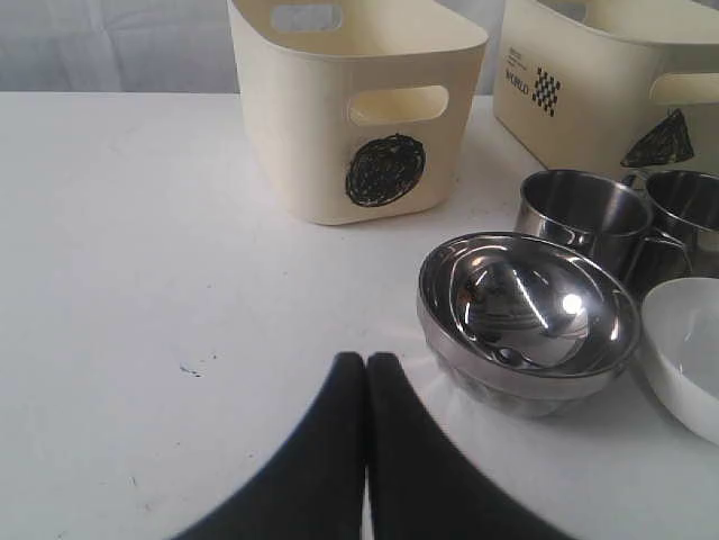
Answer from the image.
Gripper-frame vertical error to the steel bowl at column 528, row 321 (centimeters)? It's 7.7 centimeters down in the gripper's frame.
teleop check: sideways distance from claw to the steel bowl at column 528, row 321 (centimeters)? Probably 9.4 centimeters right.
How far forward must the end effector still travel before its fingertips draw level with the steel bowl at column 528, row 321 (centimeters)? Around 17.6 centimeters forward.
